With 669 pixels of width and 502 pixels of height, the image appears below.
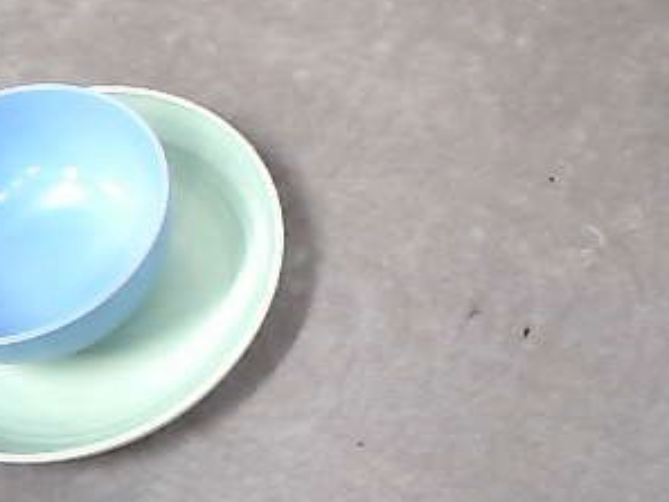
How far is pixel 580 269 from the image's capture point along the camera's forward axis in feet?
1.484

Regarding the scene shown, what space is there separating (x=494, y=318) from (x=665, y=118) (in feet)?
0.445

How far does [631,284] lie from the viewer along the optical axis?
446 mm

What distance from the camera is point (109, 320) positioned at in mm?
415

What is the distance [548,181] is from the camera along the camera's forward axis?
481 millimetres

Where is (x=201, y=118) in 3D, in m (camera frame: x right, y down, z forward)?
(-0.063, -0.063, 0.485)

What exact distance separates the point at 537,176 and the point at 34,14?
29.7 cm

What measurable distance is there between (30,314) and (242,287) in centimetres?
9.6

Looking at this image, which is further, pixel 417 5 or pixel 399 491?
pixel 417 5

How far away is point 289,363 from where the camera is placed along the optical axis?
439 mm

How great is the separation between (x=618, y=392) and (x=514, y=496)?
0.063 metres

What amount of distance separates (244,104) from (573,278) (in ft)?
0.622

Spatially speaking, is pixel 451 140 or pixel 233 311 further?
pixel 451 140

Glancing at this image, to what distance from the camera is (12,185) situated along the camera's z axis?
472mm

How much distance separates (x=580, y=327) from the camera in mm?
437

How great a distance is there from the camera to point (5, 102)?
457 mm

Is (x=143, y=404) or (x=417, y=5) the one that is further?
(x=417, y=5)

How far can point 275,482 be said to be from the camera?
408 millimetres

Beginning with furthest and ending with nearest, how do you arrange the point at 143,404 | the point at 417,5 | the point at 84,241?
the point at 417,5
the point at 84,241
the point at 143,404

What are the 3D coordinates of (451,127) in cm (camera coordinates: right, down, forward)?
(5.7, -6.0, 50.3)

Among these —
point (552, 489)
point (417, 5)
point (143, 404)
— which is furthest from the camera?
point (417, 5)

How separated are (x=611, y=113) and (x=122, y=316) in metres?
0.251

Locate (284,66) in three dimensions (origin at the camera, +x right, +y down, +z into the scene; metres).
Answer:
(-0.026, -0.095, 0.537)
